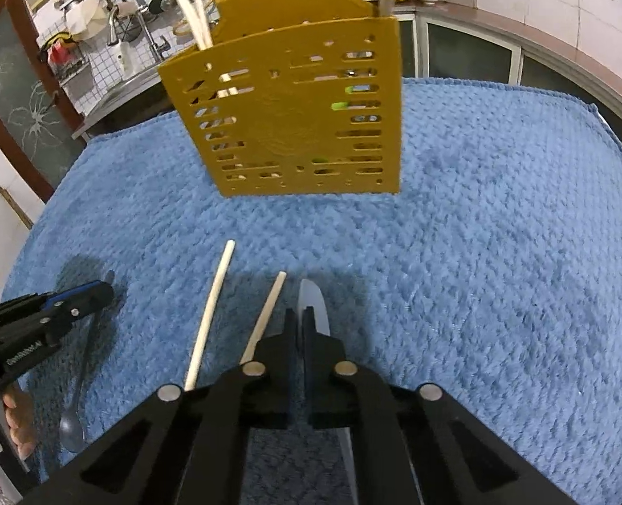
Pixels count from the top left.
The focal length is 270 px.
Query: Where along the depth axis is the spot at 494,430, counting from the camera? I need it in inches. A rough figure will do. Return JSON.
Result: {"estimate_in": 4}
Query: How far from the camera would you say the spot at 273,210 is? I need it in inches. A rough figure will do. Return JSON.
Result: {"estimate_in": 8}
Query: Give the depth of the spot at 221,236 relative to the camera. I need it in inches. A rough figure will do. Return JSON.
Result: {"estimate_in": 8}
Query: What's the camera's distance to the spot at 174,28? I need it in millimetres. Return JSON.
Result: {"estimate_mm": 874}
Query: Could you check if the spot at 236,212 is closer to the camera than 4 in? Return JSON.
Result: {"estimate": false}
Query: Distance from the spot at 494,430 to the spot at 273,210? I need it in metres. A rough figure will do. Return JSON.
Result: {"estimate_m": 0.22}
